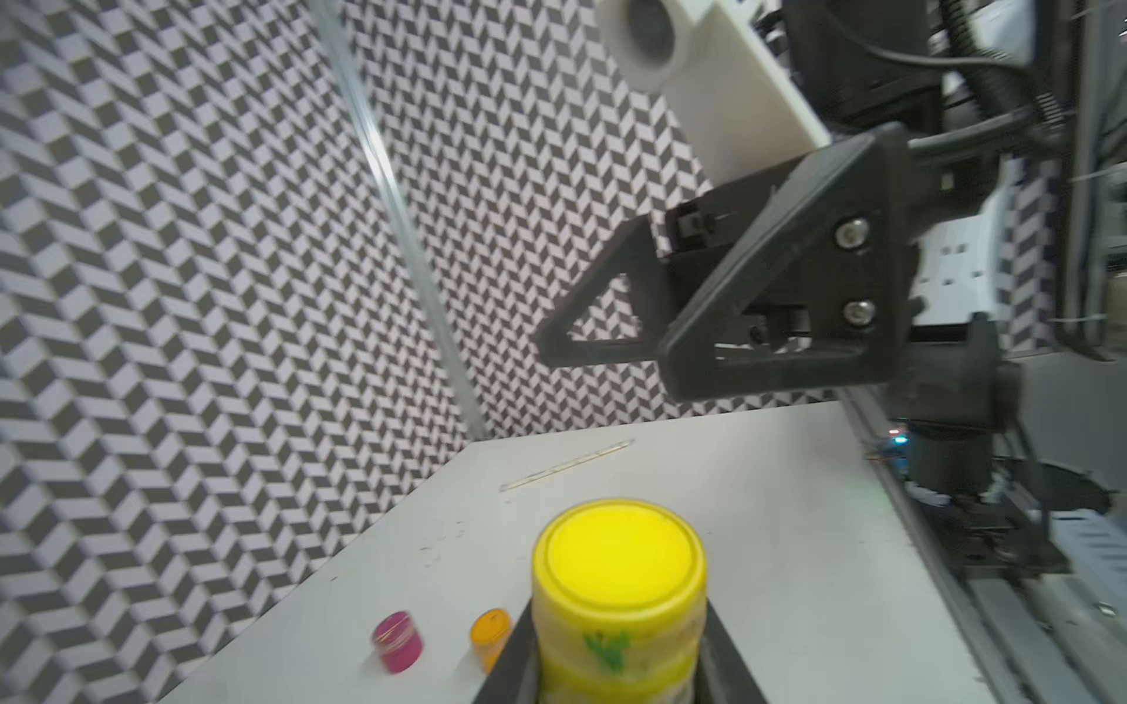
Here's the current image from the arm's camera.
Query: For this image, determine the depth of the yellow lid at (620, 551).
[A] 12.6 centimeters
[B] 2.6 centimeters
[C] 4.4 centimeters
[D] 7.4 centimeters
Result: [D]
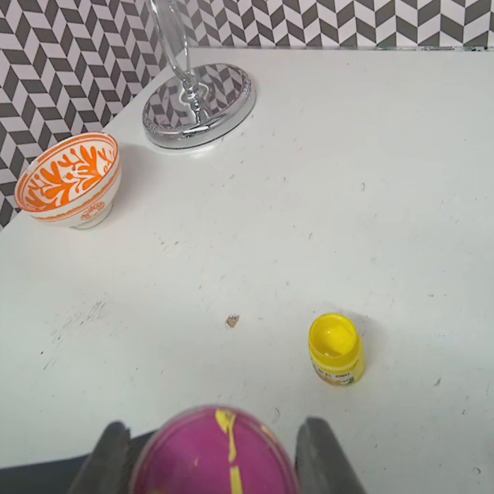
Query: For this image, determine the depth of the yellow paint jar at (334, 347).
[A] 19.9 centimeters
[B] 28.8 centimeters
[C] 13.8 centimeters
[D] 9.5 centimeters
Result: [B]
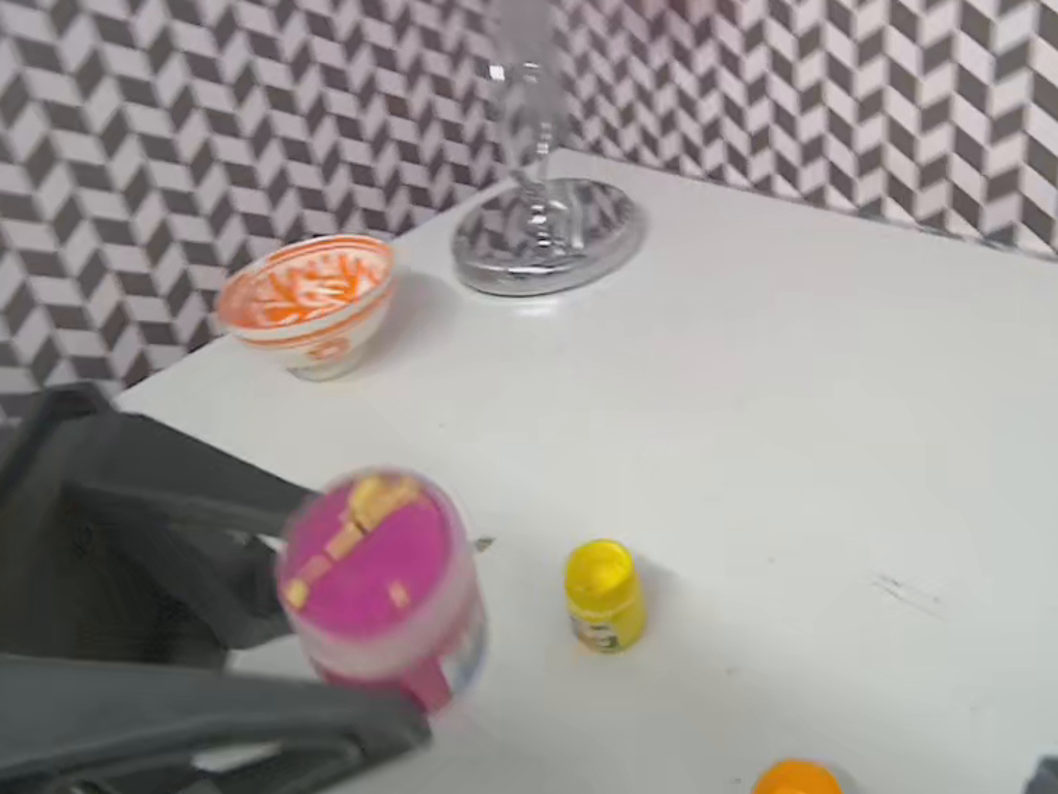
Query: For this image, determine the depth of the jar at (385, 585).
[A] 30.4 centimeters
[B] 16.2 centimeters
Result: [B]
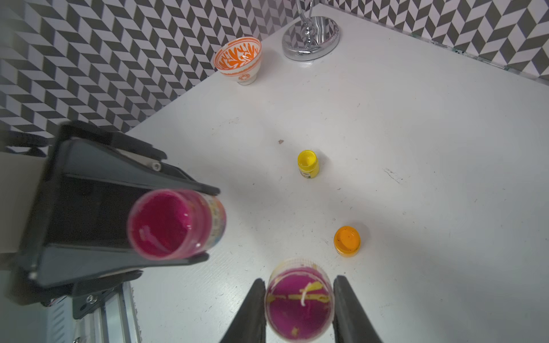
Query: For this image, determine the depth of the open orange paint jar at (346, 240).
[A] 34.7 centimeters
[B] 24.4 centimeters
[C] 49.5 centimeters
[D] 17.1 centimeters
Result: [B]
